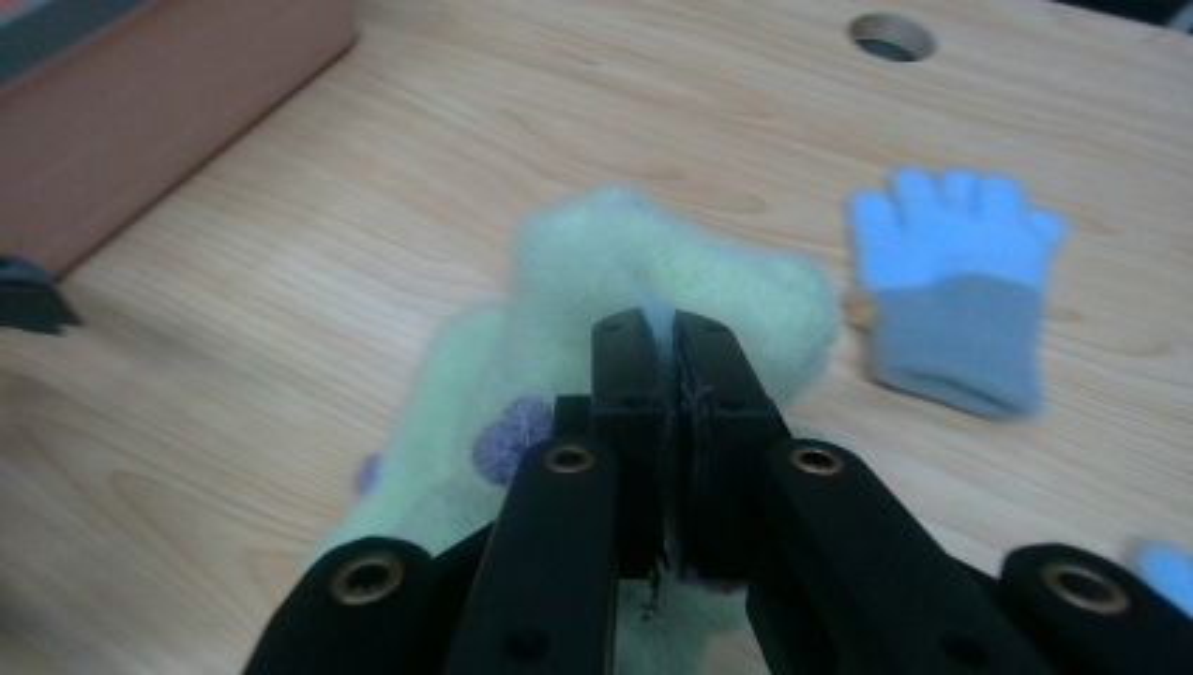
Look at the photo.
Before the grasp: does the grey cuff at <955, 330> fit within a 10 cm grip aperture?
yes
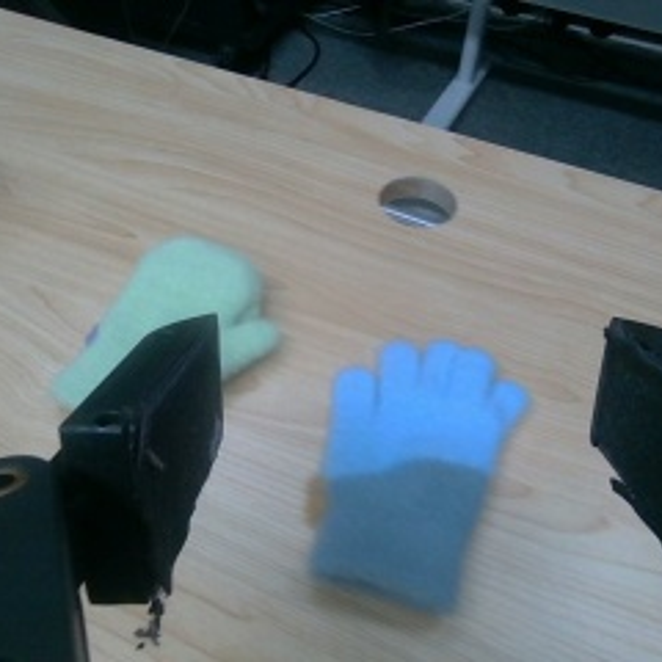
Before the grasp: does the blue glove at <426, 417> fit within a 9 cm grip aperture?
yes
